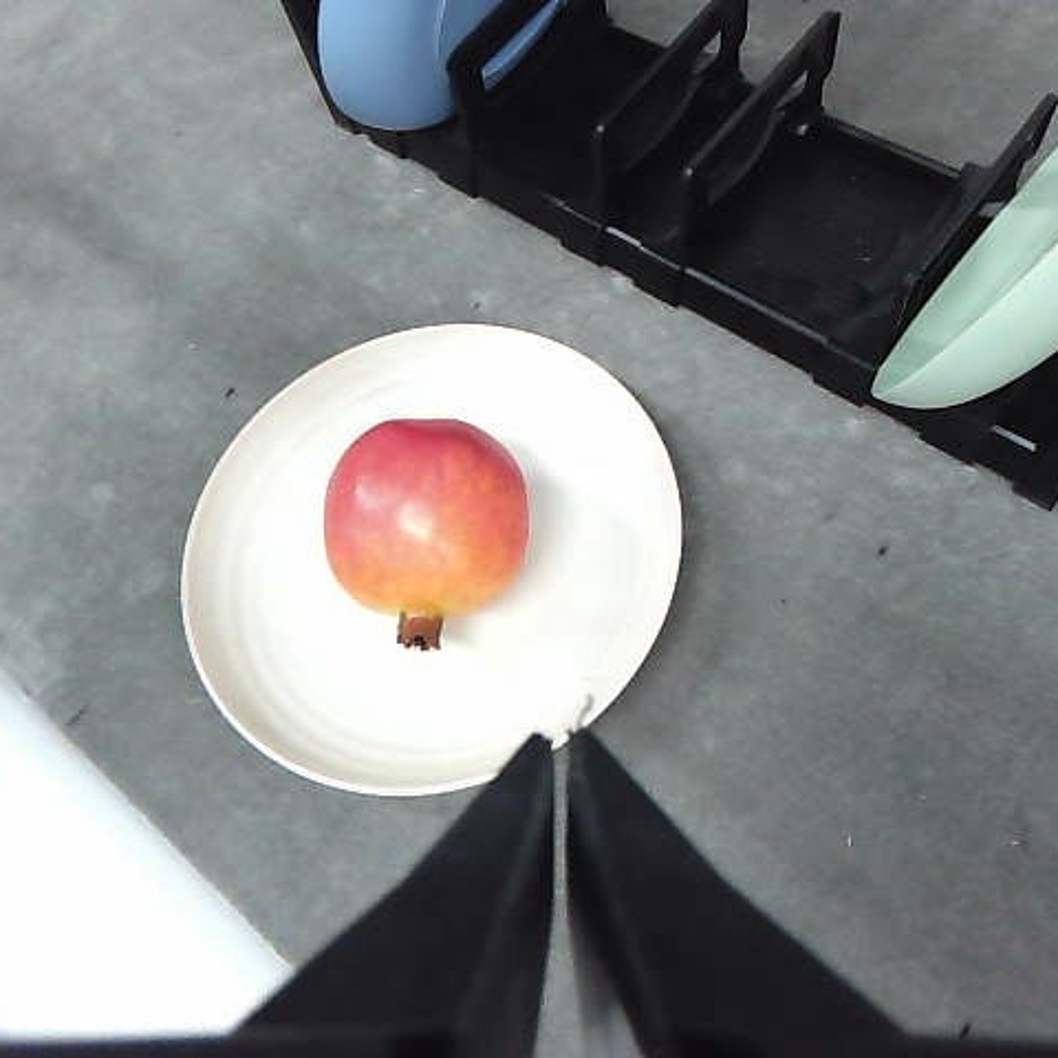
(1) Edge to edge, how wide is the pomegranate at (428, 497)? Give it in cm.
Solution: Roughly 7.9 cm.
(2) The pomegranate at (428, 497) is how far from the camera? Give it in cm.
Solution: Close to 36.2 cm.
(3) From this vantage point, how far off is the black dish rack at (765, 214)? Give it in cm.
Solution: About 46.0 cm from the camera.
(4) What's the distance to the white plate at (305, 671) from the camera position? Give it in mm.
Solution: Roughly 398 mm.
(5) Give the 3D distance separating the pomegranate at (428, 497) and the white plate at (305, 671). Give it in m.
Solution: About 0.094 m, straight-line.
